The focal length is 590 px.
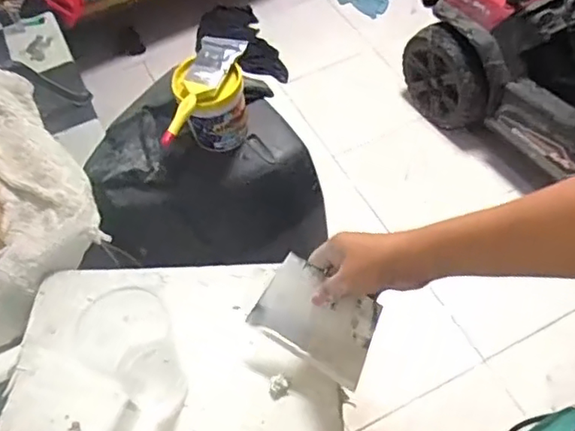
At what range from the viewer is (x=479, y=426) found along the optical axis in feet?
4.852

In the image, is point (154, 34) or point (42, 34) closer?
point (42, 34)

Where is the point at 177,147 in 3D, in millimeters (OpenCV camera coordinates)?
(-194, -120, 1033)

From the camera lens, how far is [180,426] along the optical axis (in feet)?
2.116

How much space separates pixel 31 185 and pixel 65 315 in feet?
0.686

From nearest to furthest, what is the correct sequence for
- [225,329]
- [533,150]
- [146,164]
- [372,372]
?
[225,329]
[146,164]
[372,372]
[533,150]

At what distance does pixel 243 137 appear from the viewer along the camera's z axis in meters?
1.058

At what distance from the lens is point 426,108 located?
6.768 ft

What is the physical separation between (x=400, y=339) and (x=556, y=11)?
0.999m

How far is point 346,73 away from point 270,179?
1.345 m

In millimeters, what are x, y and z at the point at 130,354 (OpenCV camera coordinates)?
(-164, 145, 612)

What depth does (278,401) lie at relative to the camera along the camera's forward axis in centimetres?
65.0

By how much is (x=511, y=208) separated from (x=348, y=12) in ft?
7.096

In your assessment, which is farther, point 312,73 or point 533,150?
point 312,73

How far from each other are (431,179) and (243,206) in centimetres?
114.9

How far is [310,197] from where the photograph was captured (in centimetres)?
108.4

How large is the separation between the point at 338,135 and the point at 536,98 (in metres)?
0.661

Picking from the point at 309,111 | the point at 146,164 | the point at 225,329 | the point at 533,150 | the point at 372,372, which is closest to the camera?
the point at 225,329

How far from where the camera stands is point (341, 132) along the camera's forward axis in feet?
6.782

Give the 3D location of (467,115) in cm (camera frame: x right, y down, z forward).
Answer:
(60.8, -34.0, 199.0)

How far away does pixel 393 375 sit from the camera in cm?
151.9

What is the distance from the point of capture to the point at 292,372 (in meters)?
0.666

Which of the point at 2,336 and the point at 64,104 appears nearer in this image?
the point at 2,336
